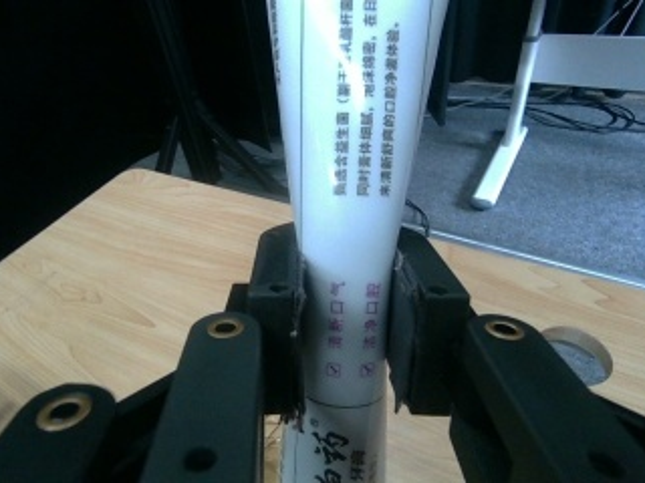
Please report the distance between the lens and the tube at (343, 192). Reply in plain English. It's 3.2 inches away.
how far away is point (416, 433) from the camera in this shot
Reply in plain English. Point (416, 433) sits about 11.6 inches away.
distance from the tube at (343, 192) to point (486, 41)? Reply in plain English. Around 81.0 inches.
